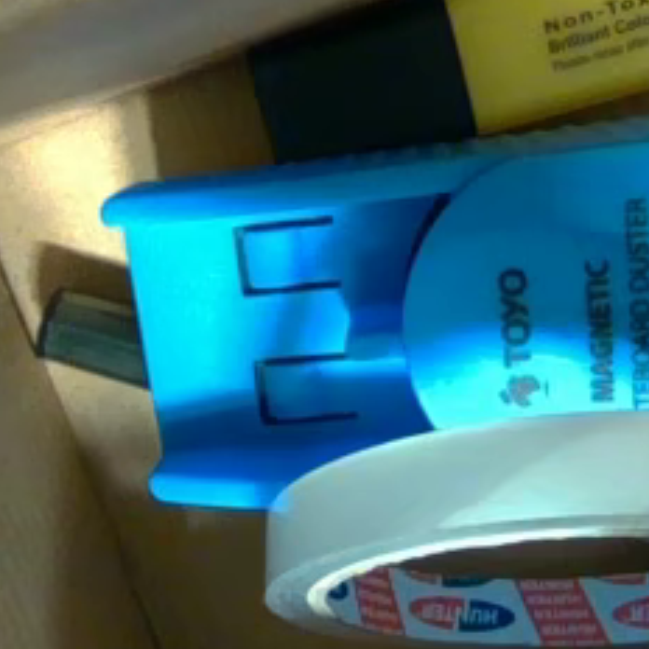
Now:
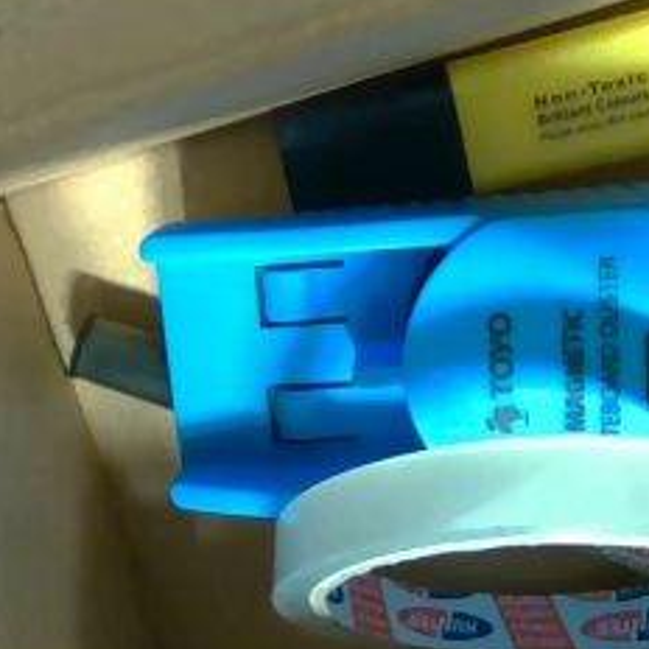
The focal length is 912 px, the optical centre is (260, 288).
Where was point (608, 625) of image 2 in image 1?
[643, 610]
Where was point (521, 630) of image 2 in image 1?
[546, 618]
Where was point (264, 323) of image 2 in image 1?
[246, 290]
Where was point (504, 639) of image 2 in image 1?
[528, 628]
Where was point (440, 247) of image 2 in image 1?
[441, 196]
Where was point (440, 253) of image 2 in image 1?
[441, 203]
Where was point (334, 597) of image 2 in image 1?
[336, 593]
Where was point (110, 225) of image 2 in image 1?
[76, 188]
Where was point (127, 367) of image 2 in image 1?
[98, 346]
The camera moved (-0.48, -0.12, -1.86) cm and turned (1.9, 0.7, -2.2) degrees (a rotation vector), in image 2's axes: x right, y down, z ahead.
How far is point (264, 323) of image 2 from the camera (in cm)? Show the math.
Match in image 1: (246, 290)
Lens distortion: small
Corrected for the turn = (246, 290) rotated by (-1.9, -0.7, 2.2) degrees = (234, 320)
Disparity in x = 234 − 264 = -30 px
Pixels from centre = 234 − 260 = -26 px
Depth = (focal length × move right − pixels from centre × move ahead) / disparity = (912 × (-0.48) − (-26) × (-1.86)) / (-30) = (-437.76 − 48.36) / (-30) = -486.12 / (-30) = 16.2 cm
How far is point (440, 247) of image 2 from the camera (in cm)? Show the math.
Match in image 1: (441, 196)
Lens distortion: small
Corrected for the turn = (441, 196) rotated by (-1.9, -0.7, 2.2) degrees = (432, 233)
Disparity in y = 233 − 247 = -14 px
Pixels from centre = 233 − 288 = -55 px
Depth = (focal length × move down − pixels from centre × move ahead) / disparity = (912 × (-0.12) − (-55) × (-1.86)) / (-14) = (-109.44 − 102.3) / (-14) = -211.74 / (-14) = 15.1 cm
